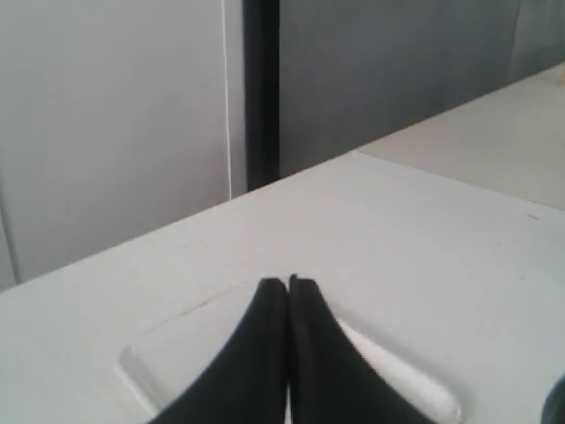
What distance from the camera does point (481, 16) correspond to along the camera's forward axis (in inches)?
74.77

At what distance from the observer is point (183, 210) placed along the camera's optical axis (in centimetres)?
128.8

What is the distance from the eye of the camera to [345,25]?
142.0cm

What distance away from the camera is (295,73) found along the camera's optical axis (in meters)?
1.346

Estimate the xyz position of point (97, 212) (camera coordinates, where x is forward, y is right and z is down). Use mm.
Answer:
(1127, -402, -1)

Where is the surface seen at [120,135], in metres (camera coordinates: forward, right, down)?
(1.098, -0.347, -0.164)

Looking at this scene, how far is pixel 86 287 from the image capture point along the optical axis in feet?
2.019

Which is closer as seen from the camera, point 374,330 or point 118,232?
point 374,330

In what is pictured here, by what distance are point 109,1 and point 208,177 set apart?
18.85 inches

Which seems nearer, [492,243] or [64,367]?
[64,367]

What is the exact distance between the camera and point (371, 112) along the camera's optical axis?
64.43 inches

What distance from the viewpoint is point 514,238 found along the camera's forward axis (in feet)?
2.218

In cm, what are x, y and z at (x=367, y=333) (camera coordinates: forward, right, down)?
(51.7, 8.4, 11.9)

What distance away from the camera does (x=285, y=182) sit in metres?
0.869

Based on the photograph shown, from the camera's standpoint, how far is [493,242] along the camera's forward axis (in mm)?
668

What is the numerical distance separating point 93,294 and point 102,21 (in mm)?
617

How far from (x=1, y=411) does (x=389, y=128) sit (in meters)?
1.489

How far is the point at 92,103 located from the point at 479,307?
2.709ft

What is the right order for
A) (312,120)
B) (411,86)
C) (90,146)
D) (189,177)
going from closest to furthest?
(90,146), (189,177), (312,120), (411,86)

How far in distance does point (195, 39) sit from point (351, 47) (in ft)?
1.712

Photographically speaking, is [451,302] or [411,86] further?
[411,86]

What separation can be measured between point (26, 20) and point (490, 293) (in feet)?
2.837

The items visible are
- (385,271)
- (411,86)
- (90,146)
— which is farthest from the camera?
(411,86)
